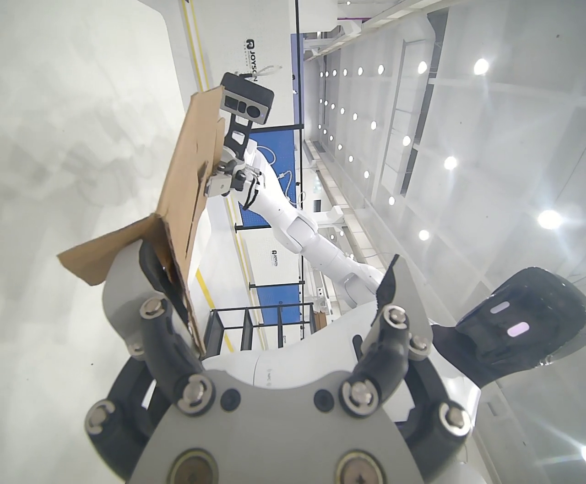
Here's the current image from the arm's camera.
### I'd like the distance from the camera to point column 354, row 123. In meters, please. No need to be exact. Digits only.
5.8

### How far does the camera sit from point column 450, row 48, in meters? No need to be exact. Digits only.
2.9

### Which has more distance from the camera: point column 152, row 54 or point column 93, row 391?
point column 152, row 54

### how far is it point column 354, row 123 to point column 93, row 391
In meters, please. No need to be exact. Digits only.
6.9

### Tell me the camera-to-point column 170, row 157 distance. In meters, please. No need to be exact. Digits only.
0.5

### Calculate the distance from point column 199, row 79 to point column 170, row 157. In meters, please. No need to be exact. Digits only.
2.7

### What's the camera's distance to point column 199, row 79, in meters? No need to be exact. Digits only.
2.4

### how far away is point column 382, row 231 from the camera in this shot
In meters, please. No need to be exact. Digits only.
5.3

